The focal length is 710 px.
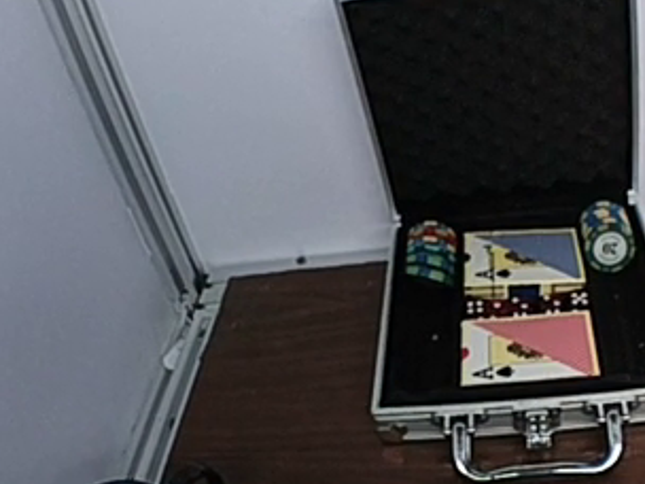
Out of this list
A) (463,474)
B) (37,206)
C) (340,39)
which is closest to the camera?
(463,474)

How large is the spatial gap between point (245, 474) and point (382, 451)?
0.095 metres

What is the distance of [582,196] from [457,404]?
0.228 m

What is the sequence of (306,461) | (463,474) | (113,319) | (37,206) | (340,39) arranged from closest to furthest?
(463,474)
(306,461)
(37,206)
(340,39)
(113,319)

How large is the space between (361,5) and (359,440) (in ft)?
0.968

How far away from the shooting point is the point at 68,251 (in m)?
0.525

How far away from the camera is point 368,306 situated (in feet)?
1.884

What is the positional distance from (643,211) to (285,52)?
330mm

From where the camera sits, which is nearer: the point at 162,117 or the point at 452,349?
the point at 452,349

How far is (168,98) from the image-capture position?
0.592m

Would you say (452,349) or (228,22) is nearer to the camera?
(452,349)

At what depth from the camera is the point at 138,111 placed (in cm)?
60.3

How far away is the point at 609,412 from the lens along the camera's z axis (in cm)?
39.6

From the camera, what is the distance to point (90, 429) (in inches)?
20.31

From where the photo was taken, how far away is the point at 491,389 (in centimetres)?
42.7

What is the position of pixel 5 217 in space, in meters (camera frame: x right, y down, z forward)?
(-0.217, -0.019, 0.457)

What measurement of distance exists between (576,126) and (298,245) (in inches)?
10.84

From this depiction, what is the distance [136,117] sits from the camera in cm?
60.5

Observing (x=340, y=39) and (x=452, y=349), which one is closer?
(x=452, y=349)

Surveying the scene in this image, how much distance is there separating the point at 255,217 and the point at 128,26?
0.676 feet

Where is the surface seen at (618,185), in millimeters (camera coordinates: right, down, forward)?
(239, -48, 545)

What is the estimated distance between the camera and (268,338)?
573 mm

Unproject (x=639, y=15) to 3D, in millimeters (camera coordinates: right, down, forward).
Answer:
(235, -173, 483)
